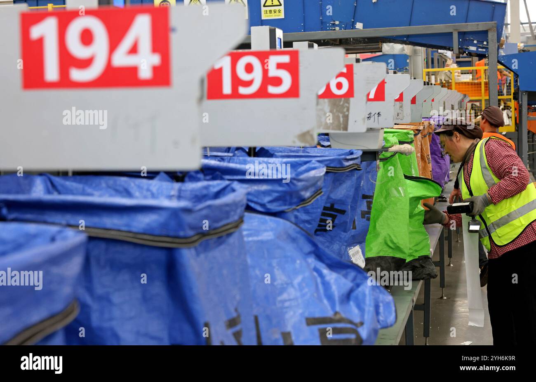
the green plastic bag seen at (399,214) end-to-end length: 0.71 meters
which nearer the blue tarpaulin sack seen at (298,262) or the green plastic bag seen at (399,214): the blue tarpaulin sack
physical length of the handheld barcode scanner seen at (465,210): 0.19 meters
the blue tarpaulin sack seen at (298,262) distance from the handheld barcode scanner seen at (465,210): 1.70 meters
straight-line distance the brown cap seen at (462,130) to the green plastic bag seen at (399,214): 0.62 meters
approx. length of the blue tarpaulin sack seen at (298,262): 0.76 meters
